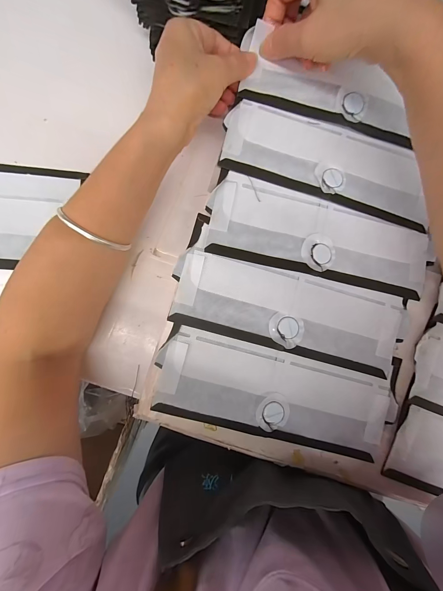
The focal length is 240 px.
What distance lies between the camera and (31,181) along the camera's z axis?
10.67 inches

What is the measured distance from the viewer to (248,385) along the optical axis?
242 millimetres

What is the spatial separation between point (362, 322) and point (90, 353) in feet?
0.94

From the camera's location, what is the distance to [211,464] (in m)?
0.28

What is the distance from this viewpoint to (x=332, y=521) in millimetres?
199

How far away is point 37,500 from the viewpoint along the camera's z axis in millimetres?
149

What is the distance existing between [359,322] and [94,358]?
280mm

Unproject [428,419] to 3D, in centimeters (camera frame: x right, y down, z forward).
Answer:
(21.2, 12.8, 24.9)

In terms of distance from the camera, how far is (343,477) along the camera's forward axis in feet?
0.80

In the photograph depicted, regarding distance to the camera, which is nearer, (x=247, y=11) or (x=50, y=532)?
(x=50, y=532)

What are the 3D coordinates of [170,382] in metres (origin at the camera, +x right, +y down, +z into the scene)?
(-0.049, 0.084, 0.233)

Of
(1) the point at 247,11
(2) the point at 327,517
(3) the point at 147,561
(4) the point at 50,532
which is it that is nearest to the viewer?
(4) the point at 50,532

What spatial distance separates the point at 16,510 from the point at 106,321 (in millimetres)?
152

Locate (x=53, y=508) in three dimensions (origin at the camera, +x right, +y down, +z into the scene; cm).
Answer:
(-10.7, 13.5, 15.4)

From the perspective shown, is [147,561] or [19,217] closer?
[147,561]

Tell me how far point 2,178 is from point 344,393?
42.4 cm

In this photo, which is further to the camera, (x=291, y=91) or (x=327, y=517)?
(x=291, y=91)

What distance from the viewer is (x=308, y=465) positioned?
0.24 meters

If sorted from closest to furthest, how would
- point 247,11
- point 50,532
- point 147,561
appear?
point 50,532 < point 147,561 < point 247,11

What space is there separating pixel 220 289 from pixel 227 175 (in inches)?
4.50

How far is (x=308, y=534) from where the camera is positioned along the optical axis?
7.37 inches

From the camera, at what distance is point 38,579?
13.2 cm

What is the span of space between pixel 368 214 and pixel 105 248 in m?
0.26
